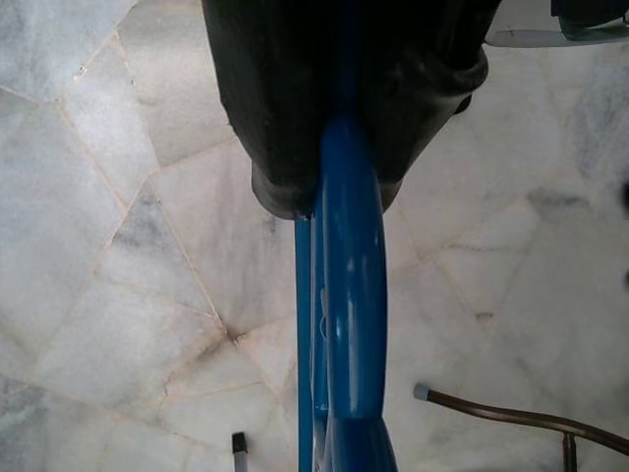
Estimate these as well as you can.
Operator: What's farther from the viewpoint: the point at column 20, row 52 or the point at column 70, row 423?
Robot: The point at column 70, row 423
Operator: Depth of the point at column 60, row 279 from the viewer? (Unit: mm)
Robot: 639 mm
Operator: How far does the point at column 542, row 57 sit from the marble floor @ column 108, row 296? (Unit: mm)
Don't guess: give "absent" if it isn't shown.
Robot: 825 mm
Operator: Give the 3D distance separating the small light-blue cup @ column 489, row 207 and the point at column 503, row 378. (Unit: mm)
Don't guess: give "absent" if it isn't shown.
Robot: absent
